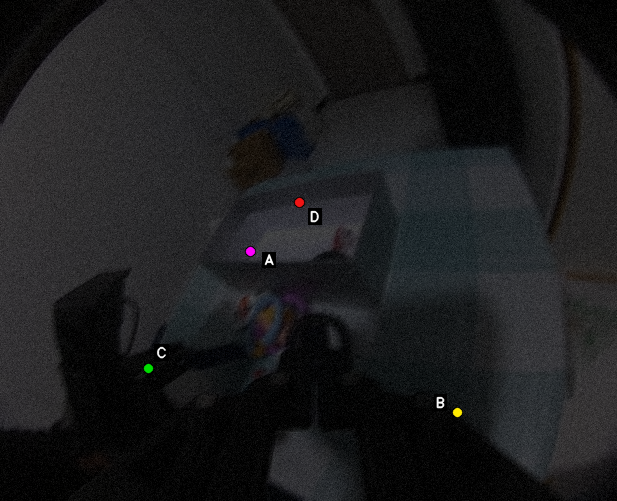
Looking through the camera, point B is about 10.6 centimeters away.
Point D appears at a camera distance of 24.8 centimeters.
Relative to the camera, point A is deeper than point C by 14.7 centimeters.
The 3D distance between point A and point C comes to 18.9 centimeters.
